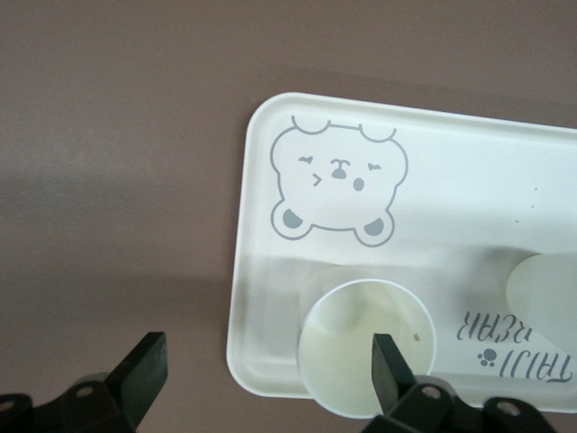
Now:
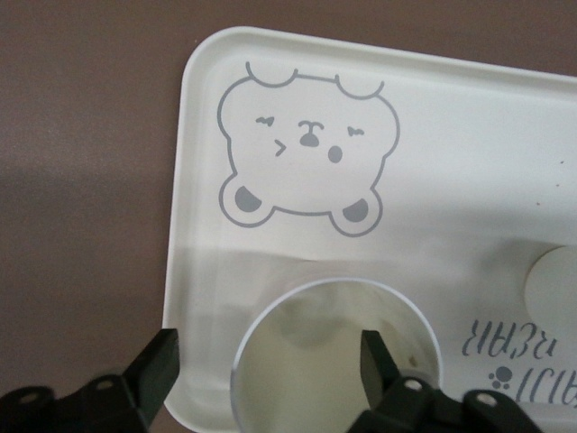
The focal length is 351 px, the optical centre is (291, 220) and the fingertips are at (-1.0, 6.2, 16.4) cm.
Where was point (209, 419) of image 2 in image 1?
[267, 385]
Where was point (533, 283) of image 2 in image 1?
[513, 284]
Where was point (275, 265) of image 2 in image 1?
[313, 268]
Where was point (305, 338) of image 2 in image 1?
[336, 324]
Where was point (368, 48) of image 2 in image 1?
[384, 106]
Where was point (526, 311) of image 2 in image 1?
[508, 306]
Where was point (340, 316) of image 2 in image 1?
[362, 305]
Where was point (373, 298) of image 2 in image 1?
[388, 293]
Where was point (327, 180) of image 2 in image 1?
[352, 204]
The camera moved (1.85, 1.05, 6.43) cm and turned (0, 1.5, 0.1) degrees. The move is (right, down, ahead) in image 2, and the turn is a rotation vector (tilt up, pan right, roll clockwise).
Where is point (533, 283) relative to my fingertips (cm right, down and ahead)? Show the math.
Same point in image 1: (513, 284)
Lens distortion: small
Corrected for the turn = (513, 284) rotated by (0, -1.5, -0.1) degrees = (500, 283)
Shift in x = 500 - 533 = -33 px
Pixels from centre = 500 - 291 = 209 px
Depth = (focal length · move right - pixels from centre · move ahead) / shift = (351 · 1.85 - 209 · 6.43) / (-33) = (649.35 - 1343.87) / (-33) = -694.52 / (-33) = 21.0 cm
Right of the camera ≈ 14.7 cm
Down from the camera ≈ 3.8 cm
From the fingertips = (right, down, depth) - fingertips = (14.7, 3.8, 21.0) - (-1.0, 6.2, 16.4) = (15.7, -2.4, 4.6) cm
Is that point where the fingertips would close? no
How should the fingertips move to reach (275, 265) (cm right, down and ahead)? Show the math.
Same point in image 1: (313, 268)
Lens distortion: small
Corrected for the turn = (313, 268) rotated by (0, -1.5, -0.1) degrees = (304, 268)
Shift in x = 304 - 275 = 29 px
Pixels from centre = 304 - 291 = 13 px
Depth = (focal length · move right - pixels from centre · move ahead) / shift = (351 · 1.85 - 13 · 6.43) / 29 = (649.35 - 83.59) / 29 = 565.76 / 29 = 19.5 cm
Right of the camera = (x - centre x) · depth / focal length = (275 - 291) · 19.5 / 351 = -0.9 cm
Down from the camera = (y - centre y) · depth / focal length = (265 - 220) · 19.5 / 351 = 2.5 cm
From the fingertips = (right, down, depth) - fingertips = (-0.9, 2.5, 19.5) - (-1.0, 6.2, 16.4) = (0.1, -3.7, 3.1) cm
Is that point where the fingertips would close? no
